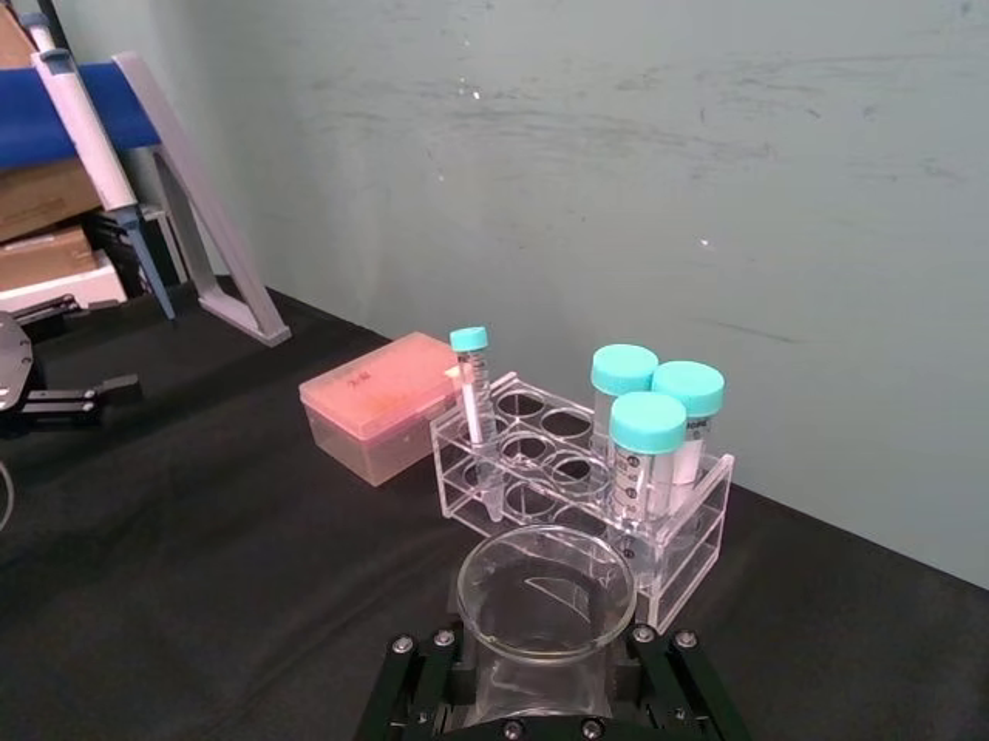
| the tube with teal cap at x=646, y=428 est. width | 2.7 cm. |
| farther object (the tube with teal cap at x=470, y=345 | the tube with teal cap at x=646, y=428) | The tube with teal cap at x=470, y=345. |
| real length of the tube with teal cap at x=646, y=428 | 6.0 cm. |
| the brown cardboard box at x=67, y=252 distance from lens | 158.8 cm. |
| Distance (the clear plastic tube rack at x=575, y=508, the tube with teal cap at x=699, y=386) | 9.7 cm. |
